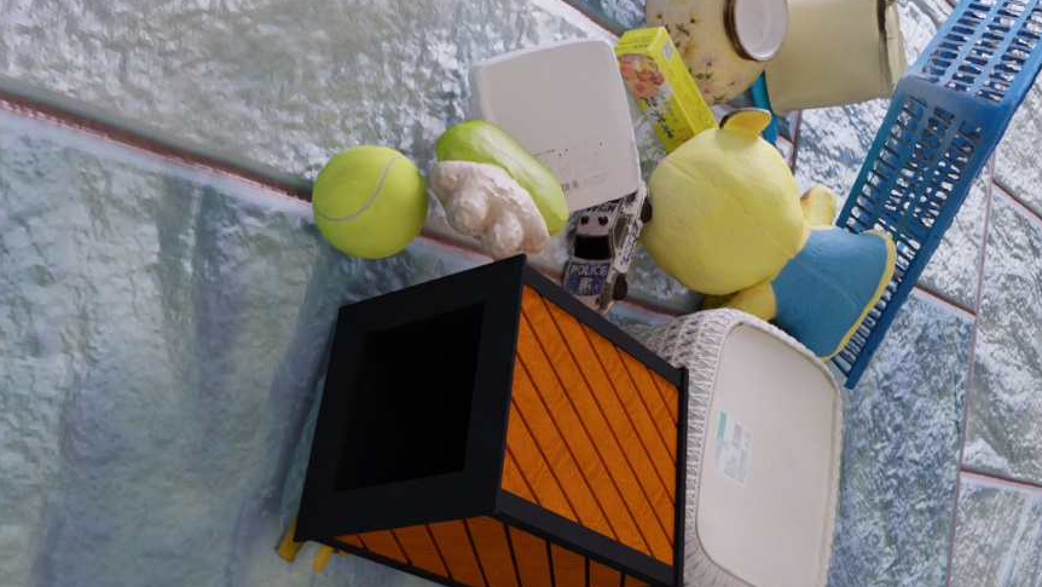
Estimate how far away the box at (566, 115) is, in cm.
74.6
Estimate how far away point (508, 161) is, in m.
0.623
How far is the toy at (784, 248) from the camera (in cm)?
85.5
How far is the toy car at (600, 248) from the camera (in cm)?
80.9
